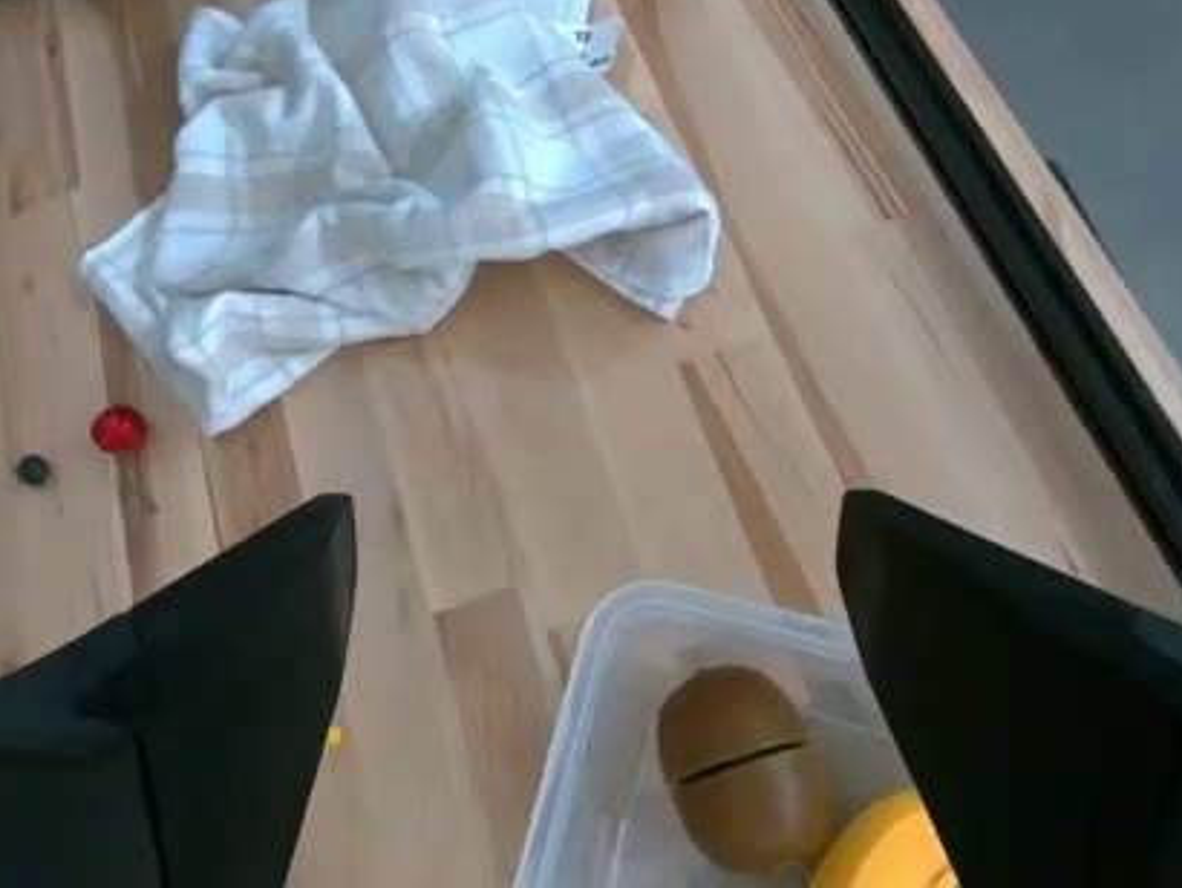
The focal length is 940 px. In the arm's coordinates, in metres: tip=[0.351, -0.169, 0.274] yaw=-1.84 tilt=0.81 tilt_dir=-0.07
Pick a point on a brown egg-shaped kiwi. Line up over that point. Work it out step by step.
Brown egg-shaped kiwi: pixel (727, 716)
Going straight down, the gripper lands at: (685, 708)
Error right in the picture ≈ 0.014 m
Error up in the picture ≈ -0.003 m
Picture right, in the arm's axes = (cos(yaw), sin(yaw)) = (cos(-1.84), sin(-1.84)) = (-0.266, -0.964)
Picture up, in the arm's axes = (-sin(yaw), cos(yaw)) = (0.964, -0.266)
Move = error right · picture right + error up · picture up = 0.014 · (-0.266, -0.964) + (-0.003) · (0.964, -0.266) = (-0.007, -0.013) m
Goal = tip + move = (0.351, -0.169) + (-0.007, -0.013) = (0.344, -0.182) m
Distance to move = √((-0.007)² + (-0.013)²) = 0.015 m
Lined up before moving (within 0.02 m)? 0.015 < 0.02, so yes
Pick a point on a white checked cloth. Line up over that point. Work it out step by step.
White checked cloth: pixel (407, 142)
Going straight down, the gripper lands at: (685, 708)
Error right in the picture ≈ -0.109 m
Error up in the picture ≈ 0.247 m
Picture right, in the arm's axes = (cos(yaw), sin(yaw)) = (cos(-1.84), sin(-1.84)) = (-0.266, -0.964)
Picture up, in the arm's axes = (-sin(yaw), cos(yaw)) = (0.964, -0.266)
Move = error right · picture right + error up · picture up = -0.109 · (-0.266, -0.964) + 0.247 · (0.964, -0.266) = (0.267, 0.039) m
Goal = tip + move = (0.351, -0.169) + (0.267, 0.039) = (0.618, -0.130) m
Distance to move = √(0.267² + 0.039²) = 0.270 m
Lined up before moving (within 0.02 m)? 0.270 ≥ 0.02, so no
